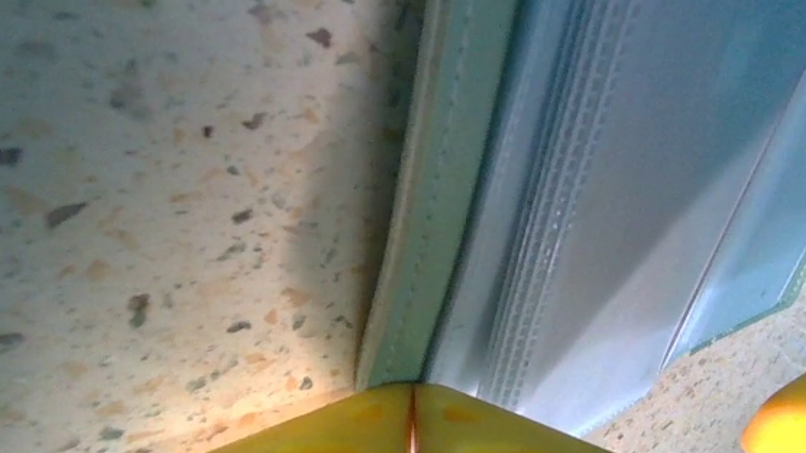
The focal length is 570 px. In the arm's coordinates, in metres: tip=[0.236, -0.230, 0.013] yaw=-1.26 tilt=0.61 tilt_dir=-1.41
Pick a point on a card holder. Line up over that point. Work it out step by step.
Card holder: at (634, 135)
Going straight down, the gripper lands at: (395, 395)
Gap right in the image ≈ 0.030 m
Gap up in the image ≈ 0.046 m
Image right, in the arm's axes = (cos(yaw), sin(yaw)) = (cos(-1.26), sin(-1.26)) = (0.306, -0.952)
Image up, in the arm's axes = (-sin(yaw), cos(yaw)) = (0.952, 0.306)
Move = gap right × image right + gap up × image up = 0.030 × (0.306, -0.952) + 0.046 × (0.952, 0.306) = (0.053, -0.014) m
Target = tip + move = (0.236, -0.230) + (0.053, -0.014) = (0.289, -0.244) m
Distance to move = √(0.053² + (-0.014)²) = 0.055 m
Already lined up (within 0.02 m)? 0.055 ≥ 0.02, so no
